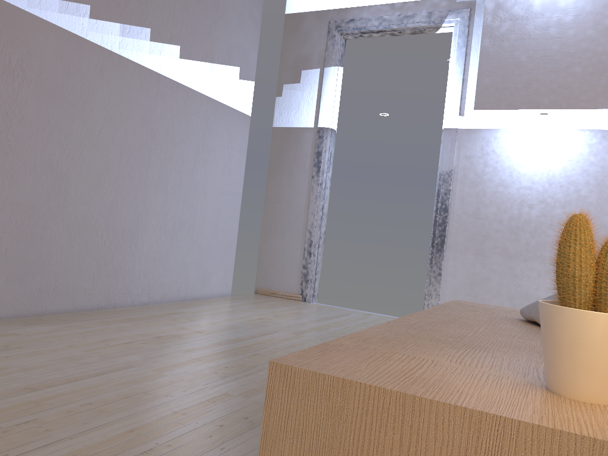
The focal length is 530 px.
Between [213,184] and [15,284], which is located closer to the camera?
[15,284]

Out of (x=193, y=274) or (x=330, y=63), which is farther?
(x=330, y=63)

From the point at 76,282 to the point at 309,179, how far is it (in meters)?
1.90

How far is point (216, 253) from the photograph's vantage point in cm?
360

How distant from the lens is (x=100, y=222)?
268 centimetres

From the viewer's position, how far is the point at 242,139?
3.75 m

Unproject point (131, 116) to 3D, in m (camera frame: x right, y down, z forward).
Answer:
(-0.92, -0.60, 2.80)

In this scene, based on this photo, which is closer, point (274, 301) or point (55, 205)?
point (55, 205)

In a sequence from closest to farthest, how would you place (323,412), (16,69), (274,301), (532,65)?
(323,412), (16,69), (532,65), (274,301)

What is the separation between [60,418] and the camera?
1.25 m

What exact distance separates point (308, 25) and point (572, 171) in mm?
2176

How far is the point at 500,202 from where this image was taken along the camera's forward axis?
335 centimetres

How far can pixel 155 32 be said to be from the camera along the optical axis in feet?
9.53

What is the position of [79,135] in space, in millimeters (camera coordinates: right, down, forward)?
(-1075, -442, 2520)

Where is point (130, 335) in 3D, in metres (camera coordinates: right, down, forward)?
(-0.73, 0.45, 2.22)

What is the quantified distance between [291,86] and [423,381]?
3570mm

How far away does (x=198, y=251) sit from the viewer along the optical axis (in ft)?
11.2

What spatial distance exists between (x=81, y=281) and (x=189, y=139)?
1101 mm

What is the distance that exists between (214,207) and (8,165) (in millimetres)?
1470

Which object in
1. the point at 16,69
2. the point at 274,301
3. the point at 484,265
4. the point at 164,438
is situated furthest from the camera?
the point at 274,301

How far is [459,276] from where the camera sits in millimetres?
3429

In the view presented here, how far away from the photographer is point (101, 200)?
8.78 feet

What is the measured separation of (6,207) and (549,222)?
293cm
